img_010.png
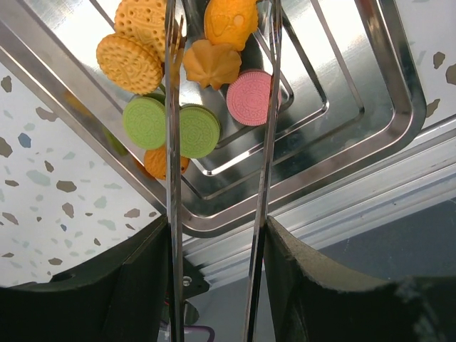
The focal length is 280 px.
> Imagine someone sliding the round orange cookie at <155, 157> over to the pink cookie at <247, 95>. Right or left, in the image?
Right
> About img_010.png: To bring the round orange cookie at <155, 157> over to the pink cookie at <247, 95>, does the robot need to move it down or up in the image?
Up
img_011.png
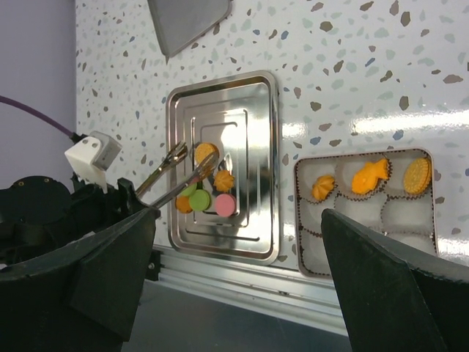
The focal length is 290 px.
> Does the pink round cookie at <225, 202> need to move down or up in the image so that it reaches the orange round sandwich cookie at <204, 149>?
Up
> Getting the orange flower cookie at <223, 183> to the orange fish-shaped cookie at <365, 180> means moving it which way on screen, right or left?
Right
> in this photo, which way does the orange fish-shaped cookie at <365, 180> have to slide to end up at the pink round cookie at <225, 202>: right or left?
Left
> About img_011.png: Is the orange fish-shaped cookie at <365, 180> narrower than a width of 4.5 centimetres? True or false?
True
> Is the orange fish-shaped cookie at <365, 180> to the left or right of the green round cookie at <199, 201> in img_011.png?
Right
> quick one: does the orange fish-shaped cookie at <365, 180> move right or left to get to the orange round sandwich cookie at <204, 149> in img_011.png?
Left
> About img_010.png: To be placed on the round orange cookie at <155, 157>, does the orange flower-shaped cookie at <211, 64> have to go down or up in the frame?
Down
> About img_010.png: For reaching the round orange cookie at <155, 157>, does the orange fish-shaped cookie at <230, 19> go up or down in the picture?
Down
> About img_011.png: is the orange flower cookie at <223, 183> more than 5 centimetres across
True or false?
False
